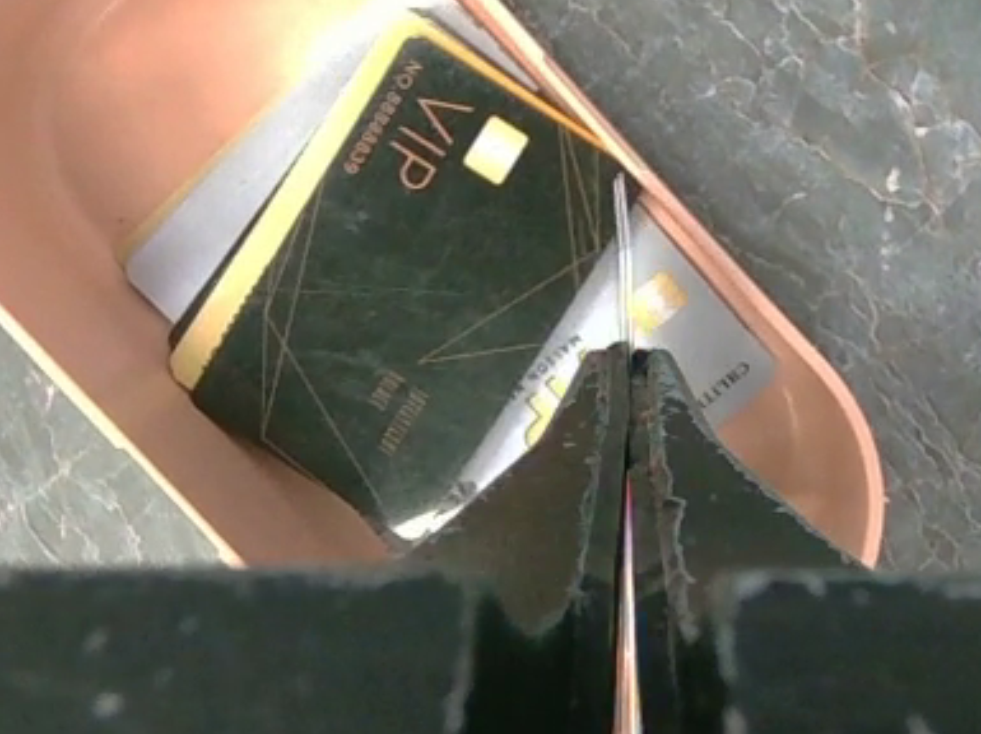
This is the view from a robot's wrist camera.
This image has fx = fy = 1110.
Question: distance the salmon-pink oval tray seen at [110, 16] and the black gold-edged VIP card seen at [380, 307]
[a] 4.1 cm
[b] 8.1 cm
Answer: [b]

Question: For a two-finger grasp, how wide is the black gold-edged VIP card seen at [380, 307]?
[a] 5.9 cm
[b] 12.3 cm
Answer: [a]

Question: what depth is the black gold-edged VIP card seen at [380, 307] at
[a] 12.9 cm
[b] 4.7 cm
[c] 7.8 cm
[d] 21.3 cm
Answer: [d]

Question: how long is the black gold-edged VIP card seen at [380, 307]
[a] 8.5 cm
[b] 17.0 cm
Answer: [a]

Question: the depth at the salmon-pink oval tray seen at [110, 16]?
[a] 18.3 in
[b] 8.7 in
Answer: [b]

